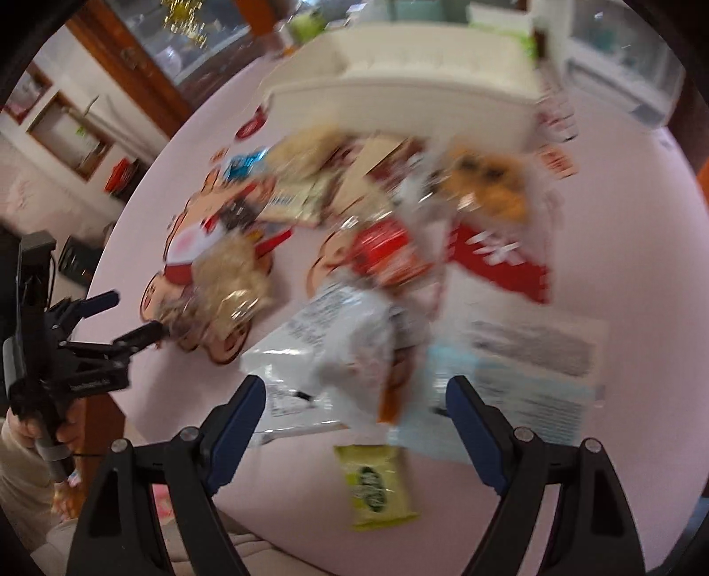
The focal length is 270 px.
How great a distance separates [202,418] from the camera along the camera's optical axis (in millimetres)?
217

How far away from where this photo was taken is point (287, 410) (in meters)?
0.182

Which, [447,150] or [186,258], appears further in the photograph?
[186,258]

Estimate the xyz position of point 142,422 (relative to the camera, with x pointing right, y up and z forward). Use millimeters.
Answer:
(-265, -146, 235)

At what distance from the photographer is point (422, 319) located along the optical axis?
0.653ft

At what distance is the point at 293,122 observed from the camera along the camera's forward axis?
0.888 ft

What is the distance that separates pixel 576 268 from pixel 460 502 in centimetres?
21.3

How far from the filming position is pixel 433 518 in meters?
0.148

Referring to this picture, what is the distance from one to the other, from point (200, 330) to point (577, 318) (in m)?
0.350

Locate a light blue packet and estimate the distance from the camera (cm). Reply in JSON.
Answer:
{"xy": [522, 389], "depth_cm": 14.1}

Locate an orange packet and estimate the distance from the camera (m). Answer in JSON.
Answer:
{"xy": [482, 181], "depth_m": 0.174}

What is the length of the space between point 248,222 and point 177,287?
122 mm

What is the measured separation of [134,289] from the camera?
301mm

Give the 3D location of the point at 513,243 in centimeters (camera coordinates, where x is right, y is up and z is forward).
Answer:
(13.4, 5.2, 19.8)

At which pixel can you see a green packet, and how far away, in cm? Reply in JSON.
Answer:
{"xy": [377, 482], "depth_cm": 15.6}

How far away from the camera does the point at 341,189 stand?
0.773 feet

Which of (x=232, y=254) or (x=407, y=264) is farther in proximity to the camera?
(x=232, y=254)

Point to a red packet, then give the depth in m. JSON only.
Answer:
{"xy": [385, 252], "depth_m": 0.184}

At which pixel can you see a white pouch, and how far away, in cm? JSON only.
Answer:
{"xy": [336, 349], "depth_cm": 14.8}

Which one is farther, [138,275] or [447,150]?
[138,275]

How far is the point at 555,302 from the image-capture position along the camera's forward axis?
17.6 cm

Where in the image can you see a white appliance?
(621, 57)

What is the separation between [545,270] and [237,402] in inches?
9.22
